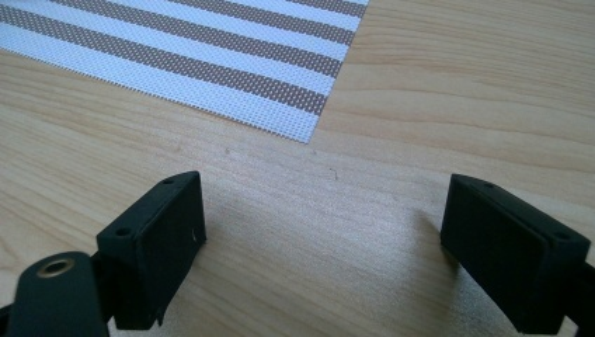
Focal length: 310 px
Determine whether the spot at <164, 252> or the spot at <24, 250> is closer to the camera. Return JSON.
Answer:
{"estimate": "spot at <164, 252>"}
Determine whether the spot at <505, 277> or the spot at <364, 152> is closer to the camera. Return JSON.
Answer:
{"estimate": "spot at <505, 277>"}
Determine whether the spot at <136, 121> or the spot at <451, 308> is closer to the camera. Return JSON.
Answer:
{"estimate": "spot at <451, 308>"}
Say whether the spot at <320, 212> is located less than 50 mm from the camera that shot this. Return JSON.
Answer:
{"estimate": false}
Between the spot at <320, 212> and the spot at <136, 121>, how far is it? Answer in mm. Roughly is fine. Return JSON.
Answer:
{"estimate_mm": 84}
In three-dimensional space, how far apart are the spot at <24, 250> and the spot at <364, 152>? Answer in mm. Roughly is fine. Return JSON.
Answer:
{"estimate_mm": 121}
